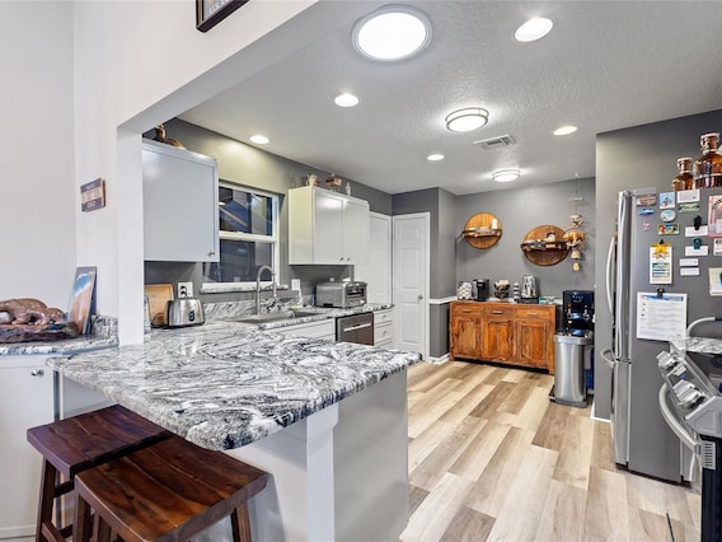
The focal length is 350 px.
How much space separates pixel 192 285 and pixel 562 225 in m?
4.48

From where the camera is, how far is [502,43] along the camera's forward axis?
1.78m

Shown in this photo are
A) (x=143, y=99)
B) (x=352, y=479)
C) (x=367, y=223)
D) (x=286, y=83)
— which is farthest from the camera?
(x=367, y=223)

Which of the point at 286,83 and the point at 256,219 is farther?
the point at 256,219

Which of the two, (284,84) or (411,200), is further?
(411,200)

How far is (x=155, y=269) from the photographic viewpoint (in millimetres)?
2435

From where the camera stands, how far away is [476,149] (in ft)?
11.0

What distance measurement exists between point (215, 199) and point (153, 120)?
911 millimetres

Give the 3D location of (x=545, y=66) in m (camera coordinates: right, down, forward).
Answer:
(1.02, -1.13, 1.98)

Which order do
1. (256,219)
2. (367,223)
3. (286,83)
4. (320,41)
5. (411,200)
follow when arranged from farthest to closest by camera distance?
1. (411,200)
2. (367,223)
3. (256,219)
4. (286,83)
5. (320,41)

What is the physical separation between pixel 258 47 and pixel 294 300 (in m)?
2.66

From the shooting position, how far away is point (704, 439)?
1.27 meters

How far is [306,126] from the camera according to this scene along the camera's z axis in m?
2.72

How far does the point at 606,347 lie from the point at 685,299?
0.96 m

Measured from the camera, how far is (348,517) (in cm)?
121

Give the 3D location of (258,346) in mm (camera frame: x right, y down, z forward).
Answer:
(-455, 335, 1527)

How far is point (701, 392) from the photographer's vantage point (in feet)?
4.28

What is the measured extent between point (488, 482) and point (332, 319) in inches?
62.4

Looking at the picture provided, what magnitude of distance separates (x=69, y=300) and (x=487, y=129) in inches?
123

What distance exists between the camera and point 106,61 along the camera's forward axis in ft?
5.53

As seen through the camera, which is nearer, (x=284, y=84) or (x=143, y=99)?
(x=143, y=99)

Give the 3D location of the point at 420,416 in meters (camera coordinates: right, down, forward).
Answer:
(0.50, 1.26, 3.04)

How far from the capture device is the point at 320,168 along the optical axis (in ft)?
12.7
